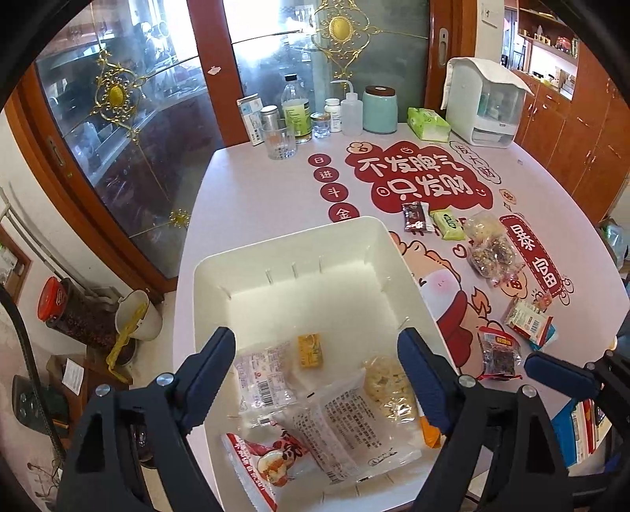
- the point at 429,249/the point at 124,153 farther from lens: point at 124,153
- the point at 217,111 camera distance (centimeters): 54.6
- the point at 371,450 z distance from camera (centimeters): 17.4
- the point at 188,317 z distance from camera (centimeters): 33.2
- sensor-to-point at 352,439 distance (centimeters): 18.6
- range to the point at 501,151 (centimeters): 57.1
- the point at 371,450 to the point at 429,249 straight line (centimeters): 31.2
